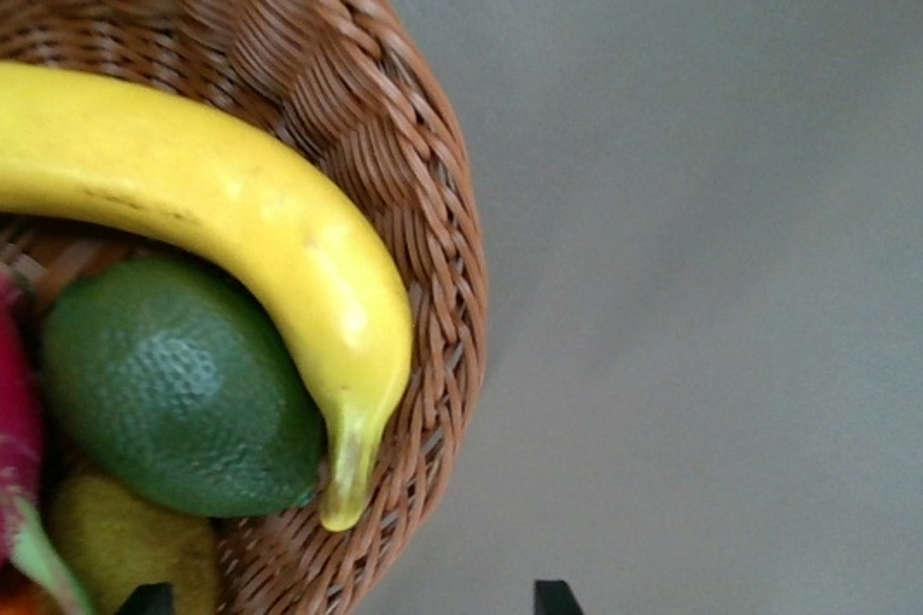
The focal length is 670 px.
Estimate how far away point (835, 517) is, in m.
0.294
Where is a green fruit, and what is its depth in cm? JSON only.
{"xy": [173, 382], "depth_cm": 15.8}
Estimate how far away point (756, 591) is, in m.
0.297
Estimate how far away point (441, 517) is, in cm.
26.6
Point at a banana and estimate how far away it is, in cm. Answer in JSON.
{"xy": [16, 137], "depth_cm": 15.4}
